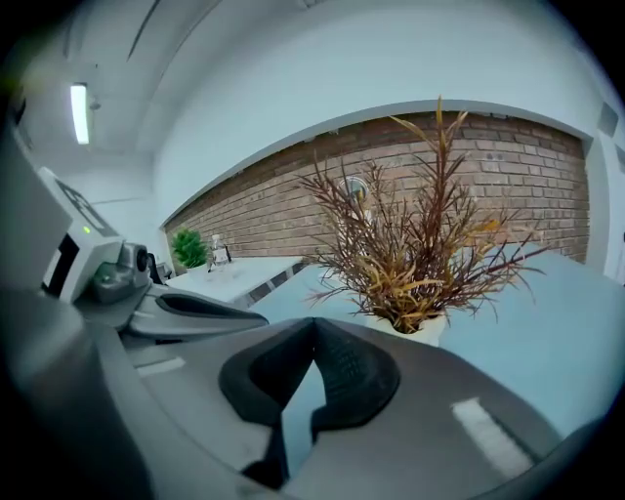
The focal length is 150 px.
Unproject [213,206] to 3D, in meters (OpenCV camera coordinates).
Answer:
(-0.948, -0.385, 1.203)

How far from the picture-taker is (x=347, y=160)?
672 millimetres

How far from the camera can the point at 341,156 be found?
67.4 cm

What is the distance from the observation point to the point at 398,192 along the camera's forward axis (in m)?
0.612

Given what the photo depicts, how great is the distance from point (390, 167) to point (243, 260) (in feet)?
3.617

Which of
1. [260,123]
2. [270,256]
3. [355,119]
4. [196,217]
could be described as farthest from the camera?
[196,217]

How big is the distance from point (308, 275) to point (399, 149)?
70.6cm

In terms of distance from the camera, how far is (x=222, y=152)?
0.847 m

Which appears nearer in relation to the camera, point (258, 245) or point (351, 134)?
point (351, 134)

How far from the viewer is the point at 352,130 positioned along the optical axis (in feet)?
2.034

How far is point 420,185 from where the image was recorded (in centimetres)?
56.2

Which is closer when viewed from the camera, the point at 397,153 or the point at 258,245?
the point at 397,153

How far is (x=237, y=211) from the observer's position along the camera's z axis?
3.500 ft

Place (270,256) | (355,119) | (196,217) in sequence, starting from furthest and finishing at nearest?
(196,217) > (270,256) > (355,119)

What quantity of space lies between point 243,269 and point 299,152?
29.54 inches

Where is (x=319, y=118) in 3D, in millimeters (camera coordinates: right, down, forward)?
(25, -595, 554)

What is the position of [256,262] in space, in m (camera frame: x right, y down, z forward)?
(-0.386, 0.097, 0.940)

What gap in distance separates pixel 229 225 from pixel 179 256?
0.632 meters

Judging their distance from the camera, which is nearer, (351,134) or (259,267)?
(351,134)

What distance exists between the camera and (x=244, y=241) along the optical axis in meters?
1.104

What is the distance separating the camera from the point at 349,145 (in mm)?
648

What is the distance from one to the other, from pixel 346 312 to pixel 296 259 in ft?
2.001

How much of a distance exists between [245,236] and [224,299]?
711 millimetres
